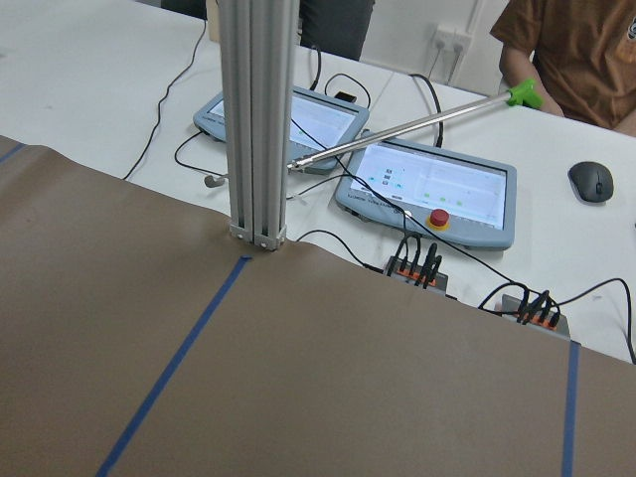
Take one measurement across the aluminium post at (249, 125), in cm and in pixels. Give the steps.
Real size ≈ 6.6 cm
Edges: (225, 125), (289, 125)
Size in pixels = 289 - 225 = 64 px
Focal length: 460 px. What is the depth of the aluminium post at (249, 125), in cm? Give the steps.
Distance = focal length * real size / size in pixels = 460 * 6.6 / 64 = 47.4 cm
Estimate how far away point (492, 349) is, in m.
0.52
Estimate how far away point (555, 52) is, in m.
1.27
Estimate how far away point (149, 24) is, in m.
1.18
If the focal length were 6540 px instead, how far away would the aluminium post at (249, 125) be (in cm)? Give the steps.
Distance = focal length * real size / size in pixels = 6540 * 6.6 / 64 = 674.4 cm
